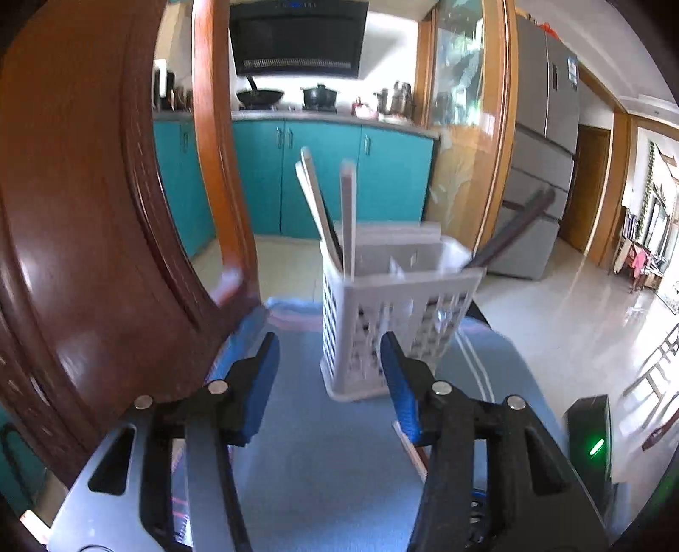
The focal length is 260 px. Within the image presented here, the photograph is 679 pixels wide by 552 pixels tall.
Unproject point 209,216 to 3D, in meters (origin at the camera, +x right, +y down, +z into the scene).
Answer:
(-0.698, -0.335, 1.398)

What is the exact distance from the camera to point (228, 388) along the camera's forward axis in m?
0.075

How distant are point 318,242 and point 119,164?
1.503 m

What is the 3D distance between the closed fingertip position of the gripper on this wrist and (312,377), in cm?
16.7

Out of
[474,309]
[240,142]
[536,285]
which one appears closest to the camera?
[474,309]

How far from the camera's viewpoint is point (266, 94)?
1.293 meters

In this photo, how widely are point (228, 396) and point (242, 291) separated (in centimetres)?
21.8

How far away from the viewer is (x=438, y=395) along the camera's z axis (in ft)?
0.230

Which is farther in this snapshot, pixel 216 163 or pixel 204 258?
pixel 204 258

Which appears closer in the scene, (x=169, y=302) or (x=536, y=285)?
(x=169, y=302)

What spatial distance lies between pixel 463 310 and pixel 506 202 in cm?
144.9

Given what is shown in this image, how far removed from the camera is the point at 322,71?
1407mm

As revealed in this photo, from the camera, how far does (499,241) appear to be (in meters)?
0.189

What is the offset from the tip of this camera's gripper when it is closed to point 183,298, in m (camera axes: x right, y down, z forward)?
(-0.112, -0.016, 0.050)

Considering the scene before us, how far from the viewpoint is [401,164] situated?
4.390 ft

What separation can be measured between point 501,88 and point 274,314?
1.040 meters

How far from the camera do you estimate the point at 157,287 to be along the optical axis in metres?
0.154

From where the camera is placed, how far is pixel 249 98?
1281 mm

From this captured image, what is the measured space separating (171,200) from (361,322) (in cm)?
112.6

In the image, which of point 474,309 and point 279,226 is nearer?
point 474,309

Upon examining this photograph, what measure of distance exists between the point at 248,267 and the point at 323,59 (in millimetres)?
1784

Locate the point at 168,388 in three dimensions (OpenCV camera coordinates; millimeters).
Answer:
(-116, 84, 150)

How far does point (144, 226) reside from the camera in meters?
0.140

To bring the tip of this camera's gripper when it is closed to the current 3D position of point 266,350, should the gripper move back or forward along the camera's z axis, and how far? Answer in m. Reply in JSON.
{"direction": "back", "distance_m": 0.029}

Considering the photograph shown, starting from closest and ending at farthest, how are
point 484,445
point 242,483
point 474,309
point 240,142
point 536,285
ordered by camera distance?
point 242,483, point 484,445, point 474,309, point 240,142, point 536,285

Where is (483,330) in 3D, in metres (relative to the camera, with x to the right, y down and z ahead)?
(0.242, 0.089, 0.346)

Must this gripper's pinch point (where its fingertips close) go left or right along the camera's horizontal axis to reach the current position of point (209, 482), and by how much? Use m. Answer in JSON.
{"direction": "left", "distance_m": 0.027}
